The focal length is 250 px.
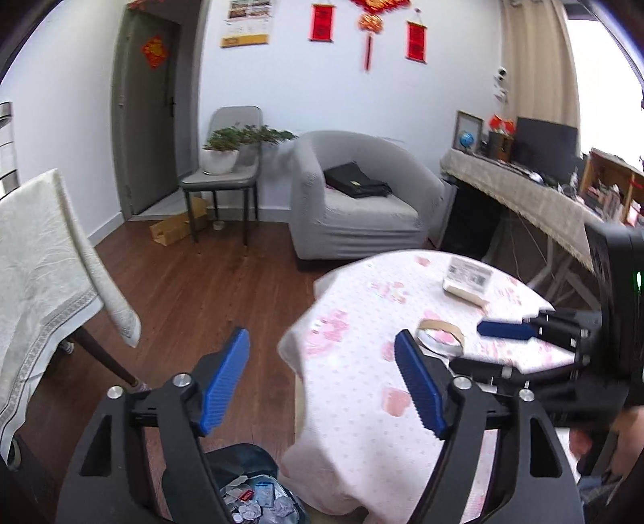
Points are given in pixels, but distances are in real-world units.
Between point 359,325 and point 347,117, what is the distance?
1.497 meters

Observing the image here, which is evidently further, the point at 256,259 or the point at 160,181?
the point at 160,181

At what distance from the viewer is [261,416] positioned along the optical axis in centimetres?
62.9

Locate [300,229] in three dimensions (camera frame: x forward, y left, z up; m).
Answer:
(1.111, 0.090, 0.169)

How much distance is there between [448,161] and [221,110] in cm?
157.0

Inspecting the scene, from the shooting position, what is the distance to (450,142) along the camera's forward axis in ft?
4.702

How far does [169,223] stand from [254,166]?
725mm

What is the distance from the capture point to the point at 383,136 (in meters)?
1.439

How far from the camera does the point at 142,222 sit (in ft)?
5.451

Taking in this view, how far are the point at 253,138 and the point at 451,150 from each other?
1.314m

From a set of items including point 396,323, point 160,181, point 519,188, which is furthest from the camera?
point 160,181

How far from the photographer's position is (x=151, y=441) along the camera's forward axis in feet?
1.544

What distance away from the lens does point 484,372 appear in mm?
125

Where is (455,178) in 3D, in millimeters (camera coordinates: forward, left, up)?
(1416, -914, 597)

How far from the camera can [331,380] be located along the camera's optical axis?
220 mm

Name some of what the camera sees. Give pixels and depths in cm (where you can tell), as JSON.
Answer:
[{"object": "dark trash bin", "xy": [258, 496]}, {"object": "cardboard tape ring", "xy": [441, 335]}, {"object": "printed label", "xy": [467, 280], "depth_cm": 34.8}, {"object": "pink-flowered tablecloth", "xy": [342, 423], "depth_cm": 18.2}]

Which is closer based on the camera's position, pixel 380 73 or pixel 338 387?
pixel 338 387

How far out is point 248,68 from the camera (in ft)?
3.789
